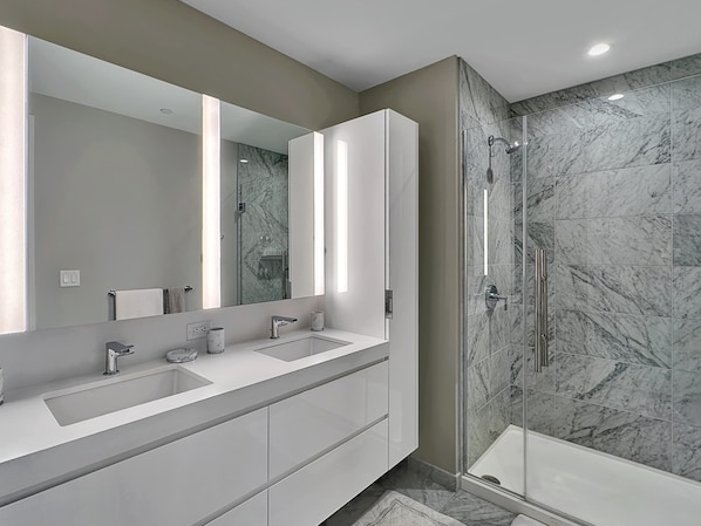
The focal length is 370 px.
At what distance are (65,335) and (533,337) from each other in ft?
7.50

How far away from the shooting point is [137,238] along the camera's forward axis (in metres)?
1.52

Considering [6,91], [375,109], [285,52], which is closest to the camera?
[6,91]

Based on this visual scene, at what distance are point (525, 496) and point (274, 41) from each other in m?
2.82

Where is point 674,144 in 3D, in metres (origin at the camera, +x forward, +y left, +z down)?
(2.03, -1.79, -0.65)

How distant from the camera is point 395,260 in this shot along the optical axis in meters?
2.06

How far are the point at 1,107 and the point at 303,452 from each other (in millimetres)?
1669

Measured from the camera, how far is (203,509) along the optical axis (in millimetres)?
1205

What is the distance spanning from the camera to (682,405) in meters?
2.10

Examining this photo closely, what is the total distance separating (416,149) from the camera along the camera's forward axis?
7.17ft

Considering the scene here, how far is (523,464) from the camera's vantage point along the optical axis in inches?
82.5

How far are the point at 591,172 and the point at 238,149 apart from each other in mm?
2126

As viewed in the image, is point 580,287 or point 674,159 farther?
point 580,287

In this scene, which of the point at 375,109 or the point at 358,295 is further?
the point at 375,109

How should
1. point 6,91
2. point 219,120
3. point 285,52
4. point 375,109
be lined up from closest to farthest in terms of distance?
1. point 6,91
2. point 219,120
3. point 285,52
4. point 375,109

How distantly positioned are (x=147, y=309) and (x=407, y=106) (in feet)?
6.29

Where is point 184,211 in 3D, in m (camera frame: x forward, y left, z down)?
(1.67, 0.76, -0.24)

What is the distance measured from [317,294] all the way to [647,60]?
8.03ft

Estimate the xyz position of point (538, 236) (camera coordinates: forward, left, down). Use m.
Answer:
(2.25, -1.15, -0.17)

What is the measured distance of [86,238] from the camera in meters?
1.38

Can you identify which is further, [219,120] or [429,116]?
[429,116]

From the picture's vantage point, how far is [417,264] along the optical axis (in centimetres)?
223

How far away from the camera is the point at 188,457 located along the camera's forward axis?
117 centimetres
